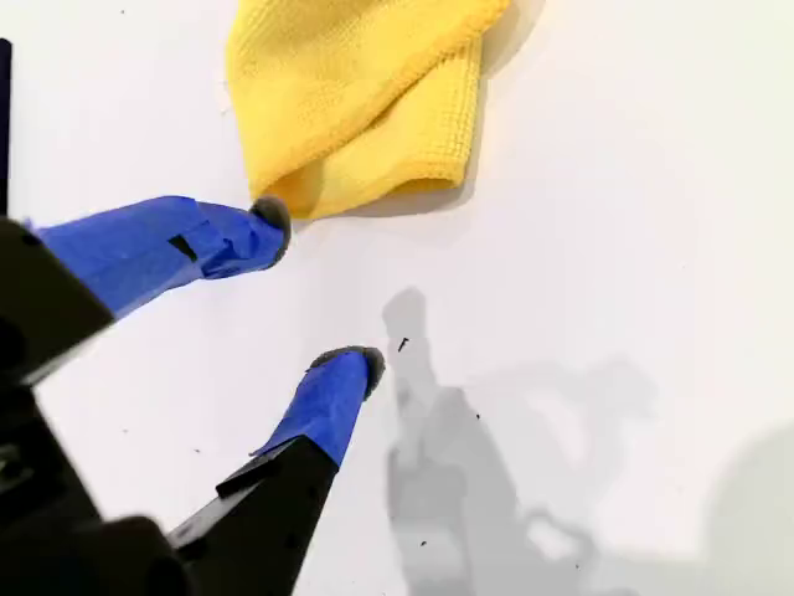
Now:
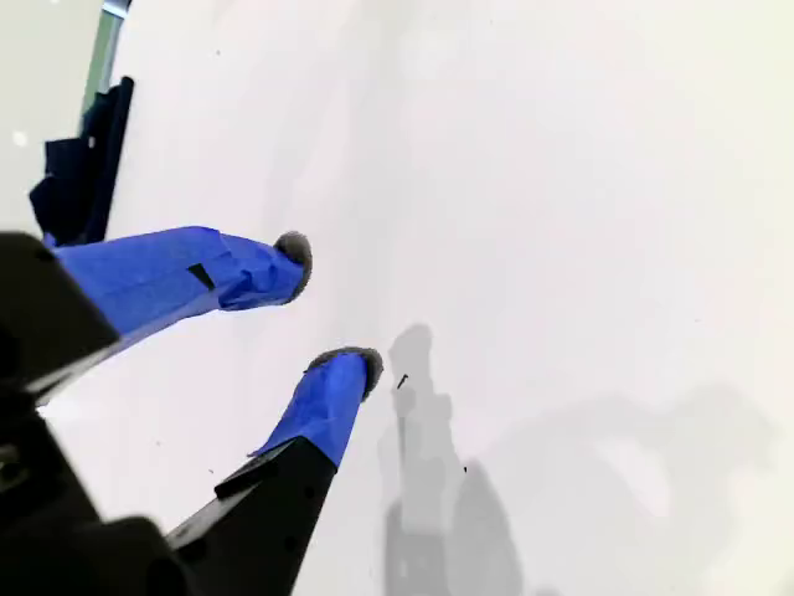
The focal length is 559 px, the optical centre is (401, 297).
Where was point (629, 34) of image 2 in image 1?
out of view
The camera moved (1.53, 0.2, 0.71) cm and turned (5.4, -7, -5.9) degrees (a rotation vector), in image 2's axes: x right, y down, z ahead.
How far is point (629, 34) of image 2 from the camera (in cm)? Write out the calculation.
Same point in image 1: out of view, so can't triangulate
Estimated depth ≈ 14.3 cm
